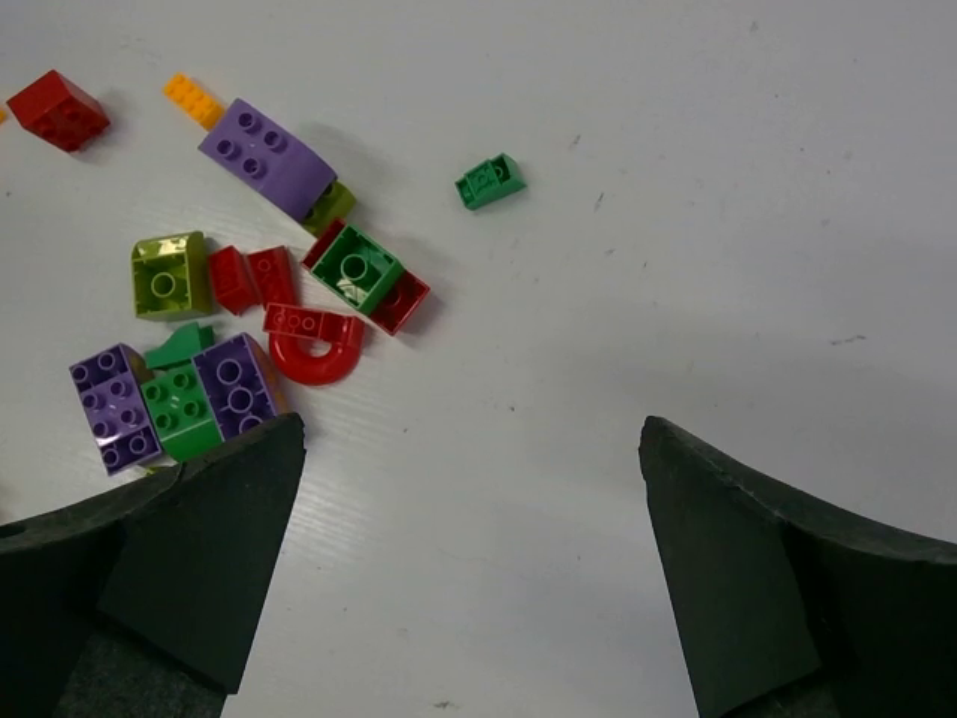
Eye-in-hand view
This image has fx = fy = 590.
After a 180-degree roll of the camera about its lens axis, is the lone green brick seen at (492, 180) pictured to the right or left of the red arch? Left
With the camera turned upside down around its lens axis, which side of the red arch would the lone green brick seen at (492, 180) be on, right or left? Left
If the image is covered over from the bottom upward, is the red arch hidden before the lone green brick seen at (492, 180)? Yes
Were the photo printed and hung upside down on a wall, which of the lone green brick seen at (492, 180) or the red arch would be seen nearer the ceiling? The red arch
